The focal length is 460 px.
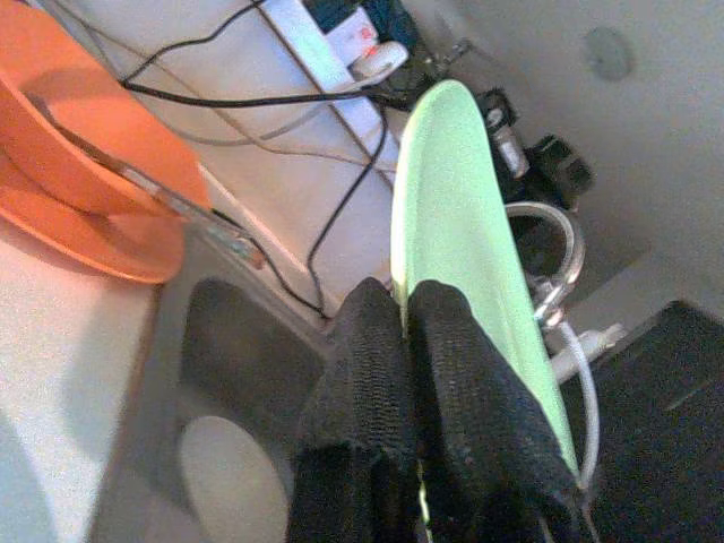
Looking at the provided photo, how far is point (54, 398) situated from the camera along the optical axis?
0.207 meters

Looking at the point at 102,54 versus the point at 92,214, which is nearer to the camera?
the point at 92,214

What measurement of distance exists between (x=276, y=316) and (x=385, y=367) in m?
0.501

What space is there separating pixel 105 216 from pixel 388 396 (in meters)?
0.349

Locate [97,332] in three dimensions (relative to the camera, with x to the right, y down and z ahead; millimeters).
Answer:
(-155, 33, 263)

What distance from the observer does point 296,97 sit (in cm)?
46.6

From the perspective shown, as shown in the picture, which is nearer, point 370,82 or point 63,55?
point 63,55

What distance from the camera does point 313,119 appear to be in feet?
1.786

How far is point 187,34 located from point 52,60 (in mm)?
166

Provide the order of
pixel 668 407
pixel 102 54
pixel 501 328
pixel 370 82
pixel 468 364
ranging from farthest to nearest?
pixel 668 407 > pixel 370 82 > pixel 102 54 > pixel 501 328 > pixel 468 364

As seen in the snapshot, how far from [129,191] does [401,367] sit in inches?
10.48

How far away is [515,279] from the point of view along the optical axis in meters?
0.250

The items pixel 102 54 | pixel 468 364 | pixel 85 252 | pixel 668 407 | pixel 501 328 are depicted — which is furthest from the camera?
pixel 668 407

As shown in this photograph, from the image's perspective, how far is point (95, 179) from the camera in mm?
268

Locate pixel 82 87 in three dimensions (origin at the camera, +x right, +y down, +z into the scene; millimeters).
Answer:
(-227, -151, 361)

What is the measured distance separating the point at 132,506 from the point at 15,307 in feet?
0.367

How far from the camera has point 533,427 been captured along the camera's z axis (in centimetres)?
6.0

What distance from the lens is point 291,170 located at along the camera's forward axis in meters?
0.574

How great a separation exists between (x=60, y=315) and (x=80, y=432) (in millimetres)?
72

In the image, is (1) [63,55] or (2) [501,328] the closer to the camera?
(2) [501,328]

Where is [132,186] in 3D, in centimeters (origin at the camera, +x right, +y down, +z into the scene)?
(-14.3, -5.5, 27.8)

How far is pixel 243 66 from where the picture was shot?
496 mm

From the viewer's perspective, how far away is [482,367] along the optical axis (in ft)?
0.218
